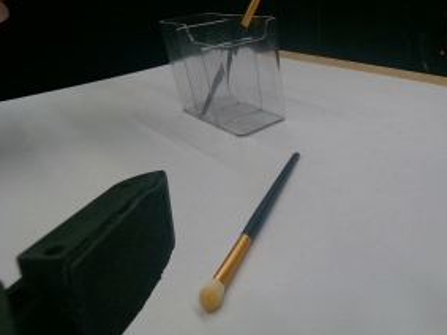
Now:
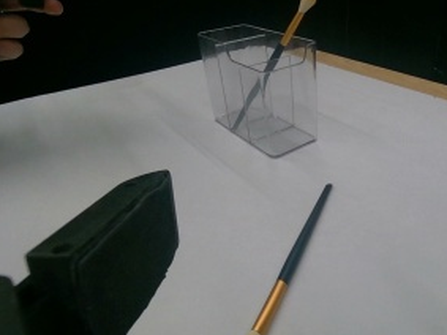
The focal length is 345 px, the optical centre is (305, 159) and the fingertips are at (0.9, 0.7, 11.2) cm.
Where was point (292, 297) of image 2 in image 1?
[257, 250]
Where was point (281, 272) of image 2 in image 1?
[246, 227]
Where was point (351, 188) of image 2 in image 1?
[320, 158]
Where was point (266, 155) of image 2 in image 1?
[233, 135]
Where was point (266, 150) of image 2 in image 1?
[233, 131]
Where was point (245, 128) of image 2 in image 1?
[213, 114]
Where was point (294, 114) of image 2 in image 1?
[262, 100]
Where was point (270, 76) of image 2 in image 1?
[233, 61]
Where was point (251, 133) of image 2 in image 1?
[219, 118]
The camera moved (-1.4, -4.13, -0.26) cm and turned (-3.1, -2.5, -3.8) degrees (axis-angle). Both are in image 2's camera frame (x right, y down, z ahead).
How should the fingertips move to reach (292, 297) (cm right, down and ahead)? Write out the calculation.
Match in image 1: (257, 250)
Lens distortion: small
With the camera's turn undone = (257, 250) rotated by (3.1, 2.5, 3.8) degrees = (268, 227)
Shift in y = 227 - 297 = -70 px
Pixels from centre = 227 - 159 = 68 px
Depth = (focal length * move down - pixels from centre * move ahead) / shift = (345 * (-4.13) - 68 * (-0.26)) / (-70) = (-1424.85 - (-17.68)) / (-70) = -1407.17 / (-70) = 20.1 cm
Right of the camera = (x - centre x) * depth / focal length = (292 - 305) * 20.1 / 345 = -0.8 cm
Down from the camera = (y - centre y) * depth / focal length = (297 - 159) * 20.1 / 345 = 8.0 cm
From the fingertips = (right, down, depth) - fingertips = (-0.8, 8.0, 20.1) - (0.9, 0.7, 11.2) = (-1.7, 7.3, 8.9) cm
Would the fingertips close on that exact spot? no
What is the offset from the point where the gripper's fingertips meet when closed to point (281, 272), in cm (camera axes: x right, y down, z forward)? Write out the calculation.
Match in image 1: (246, 227)
Lens distortion: small
With the camera's turn undone = (246, 227) rotated by (3.1, 2.5, 3.8) degrees = (258, 204)
Shift in y = 204 - 272 = -68 px
Pixels from centre = 204 - 159 = 45 px
Depth = (focal length * move down - pixels from centre * move ahead) / shift = (345 * (-4.13) - 45 * (-0.26)) / (-68) = (-1424.85 - (-11.7)) / (-68) = -1413.15 / (-68) = 20.8 cm
Right of the camera = (x - centre x) * depth / focal length = (281 - 305) * 20.8 / 345 = -1.4 cm
Down from the camera = (y - centre y) * depth / focal length = (272 - 159) * 20.8 / 345 = 6.8 cm
From the fingertips = (right, down, depth) - fingertips = (-1.4, 6.8, 20.8) - (0.9, 0.7, 11.2) = (-2.3, 6.1, 9.6) cm
Would the fingertips close on that exact spot? no
